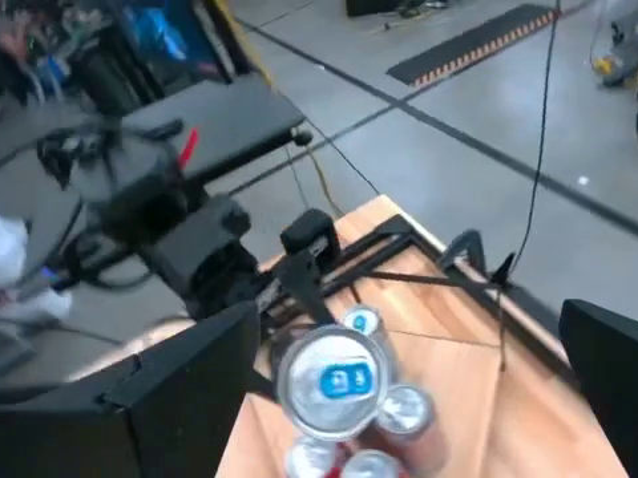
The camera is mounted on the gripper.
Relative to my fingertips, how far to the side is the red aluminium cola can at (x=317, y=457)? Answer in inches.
Best guess: 2.7 inches to the left.

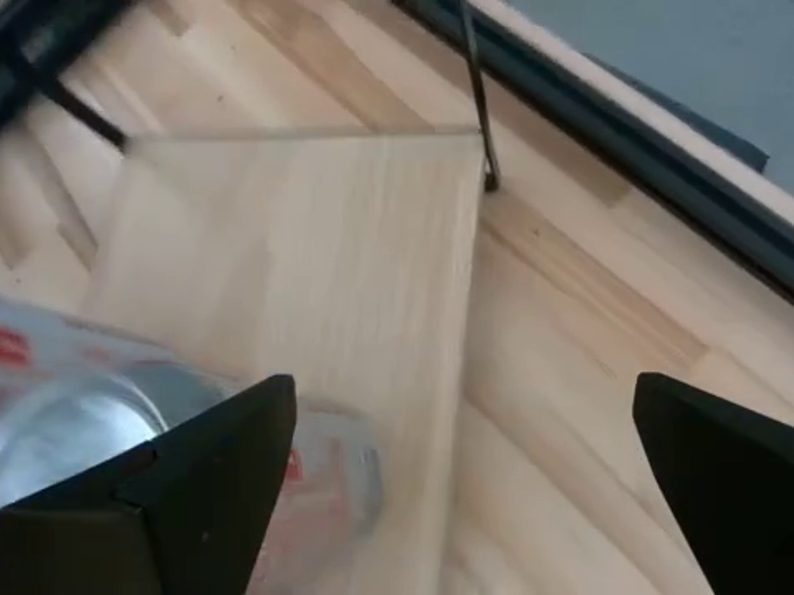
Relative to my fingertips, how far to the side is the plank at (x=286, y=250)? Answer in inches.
Best guess: 2.9 inches to the left.

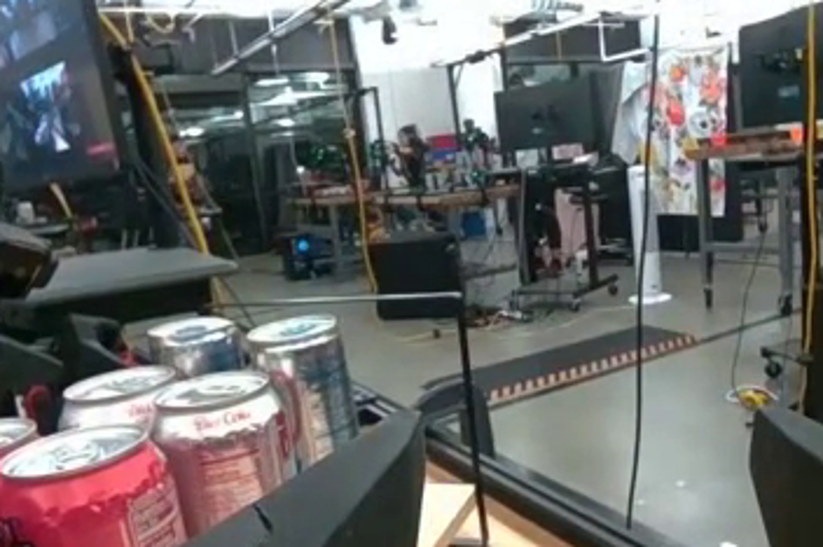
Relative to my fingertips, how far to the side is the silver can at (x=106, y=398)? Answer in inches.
Best guess: 8.7 inches to the left.

